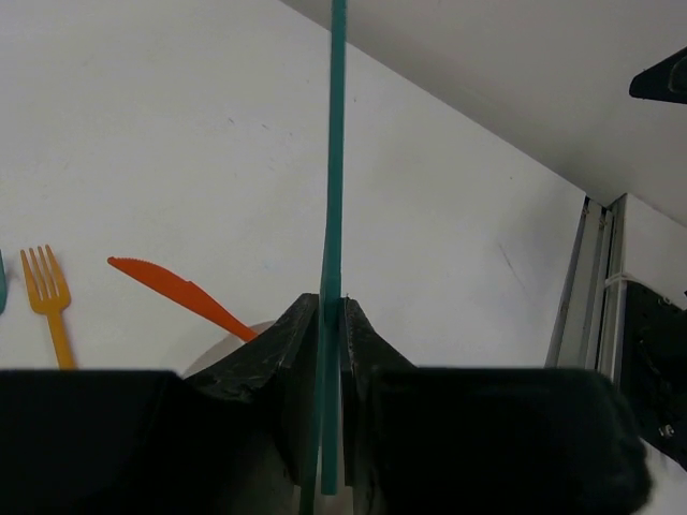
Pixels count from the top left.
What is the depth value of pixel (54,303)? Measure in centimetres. Approximately 28.1 cm.
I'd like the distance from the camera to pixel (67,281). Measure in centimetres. About 29.6 cm from the camera.
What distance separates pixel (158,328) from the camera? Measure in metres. Depth: 0.297 m.
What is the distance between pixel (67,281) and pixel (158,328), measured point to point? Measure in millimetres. Somewhere around 73 mm.
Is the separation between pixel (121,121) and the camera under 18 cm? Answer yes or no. no
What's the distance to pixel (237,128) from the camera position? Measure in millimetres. The camera is 447 mm from pixel (237,128).
